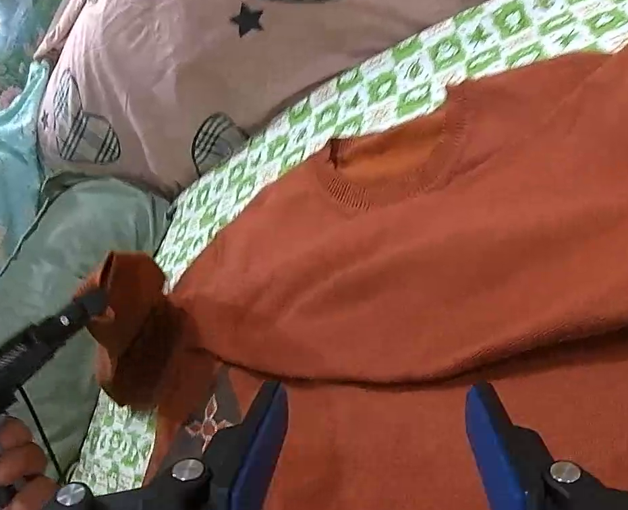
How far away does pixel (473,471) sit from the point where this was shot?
about 15.7 cm
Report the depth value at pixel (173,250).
about 62.2 cm
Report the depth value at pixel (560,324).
about 15.4 cm
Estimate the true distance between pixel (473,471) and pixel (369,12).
about 46.7 cm
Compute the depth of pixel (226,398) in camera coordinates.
about 32.6 cm
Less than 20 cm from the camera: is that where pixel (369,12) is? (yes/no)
no
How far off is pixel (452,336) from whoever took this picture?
about 21.1 cm
